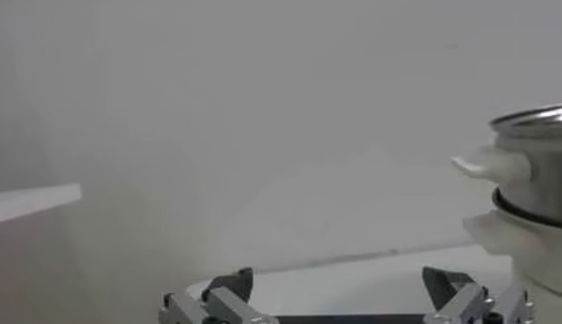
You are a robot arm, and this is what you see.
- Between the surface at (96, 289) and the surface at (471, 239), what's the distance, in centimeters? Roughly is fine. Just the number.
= 66
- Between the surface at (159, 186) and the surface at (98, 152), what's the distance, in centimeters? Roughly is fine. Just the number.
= 11
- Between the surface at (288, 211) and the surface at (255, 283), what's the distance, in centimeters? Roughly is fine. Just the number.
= 13
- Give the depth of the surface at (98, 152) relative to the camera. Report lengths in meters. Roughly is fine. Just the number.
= 0.73
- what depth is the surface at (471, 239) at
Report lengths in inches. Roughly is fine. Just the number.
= 27
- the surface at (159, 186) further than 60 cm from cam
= yes
